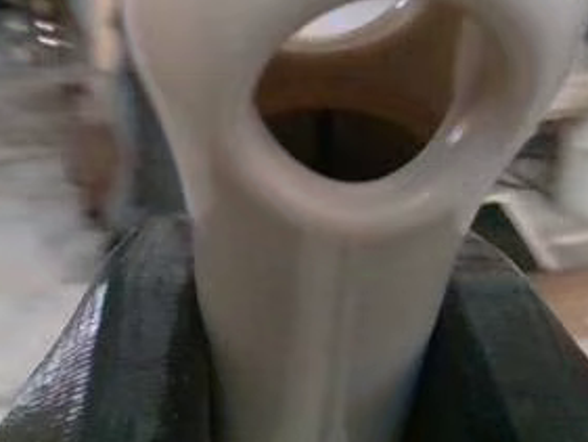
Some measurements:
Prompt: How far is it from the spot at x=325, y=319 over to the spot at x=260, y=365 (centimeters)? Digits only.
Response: 0.9

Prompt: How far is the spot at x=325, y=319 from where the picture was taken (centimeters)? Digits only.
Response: 6.7

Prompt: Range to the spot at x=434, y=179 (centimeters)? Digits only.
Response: 6.2

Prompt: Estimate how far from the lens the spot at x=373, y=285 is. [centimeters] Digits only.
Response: 6.5

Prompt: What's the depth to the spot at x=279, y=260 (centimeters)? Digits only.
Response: 6.4

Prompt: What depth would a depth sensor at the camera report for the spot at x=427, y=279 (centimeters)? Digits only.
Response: 6.8

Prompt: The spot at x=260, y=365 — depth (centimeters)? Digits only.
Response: 7.3

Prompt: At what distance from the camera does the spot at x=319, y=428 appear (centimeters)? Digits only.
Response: 7.7

